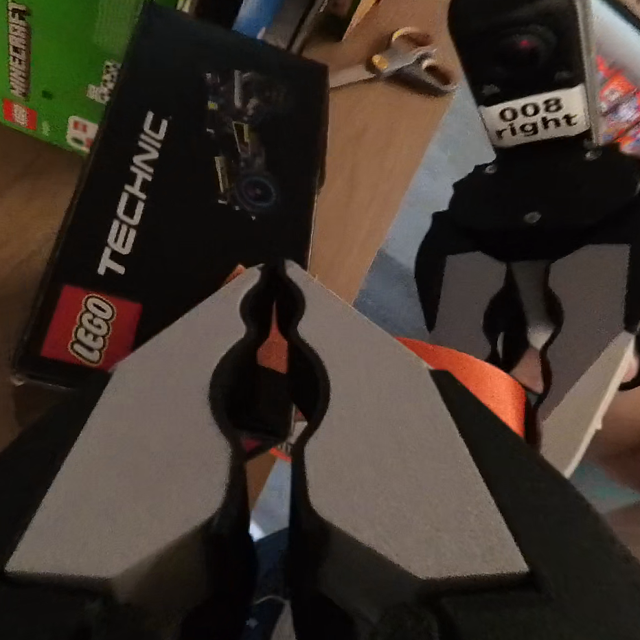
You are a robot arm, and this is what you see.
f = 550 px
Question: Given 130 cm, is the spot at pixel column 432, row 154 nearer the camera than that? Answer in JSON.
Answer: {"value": false}

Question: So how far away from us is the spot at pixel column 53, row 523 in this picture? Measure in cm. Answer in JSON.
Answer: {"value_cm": 6.8}

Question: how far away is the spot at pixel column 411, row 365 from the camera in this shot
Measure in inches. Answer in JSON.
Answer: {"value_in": 3.9}

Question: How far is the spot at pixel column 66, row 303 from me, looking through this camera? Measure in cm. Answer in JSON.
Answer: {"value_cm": 13.0}

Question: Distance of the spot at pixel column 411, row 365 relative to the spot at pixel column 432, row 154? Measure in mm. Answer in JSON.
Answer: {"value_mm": 2579}

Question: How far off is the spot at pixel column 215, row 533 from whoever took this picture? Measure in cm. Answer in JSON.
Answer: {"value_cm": 7.0}

